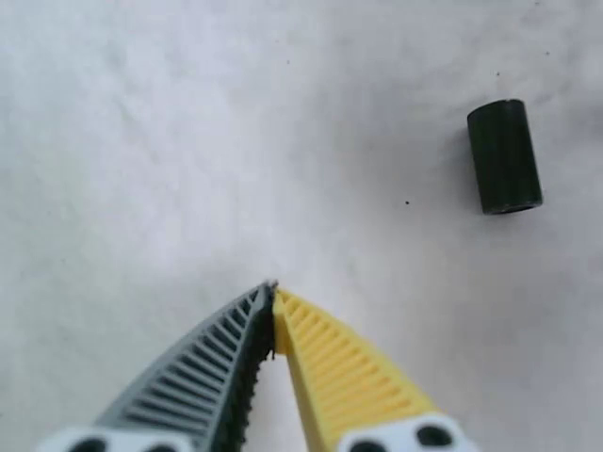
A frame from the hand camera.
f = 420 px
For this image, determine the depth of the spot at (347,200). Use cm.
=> 14.7 cm
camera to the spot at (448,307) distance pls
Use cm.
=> 13.8 cm
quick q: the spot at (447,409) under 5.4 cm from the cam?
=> no
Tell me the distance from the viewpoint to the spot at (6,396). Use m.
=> 0.146 m
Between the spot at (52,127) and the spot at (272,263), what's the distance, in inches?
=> 4.0 in
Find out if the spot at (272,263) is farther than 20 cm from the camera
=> no
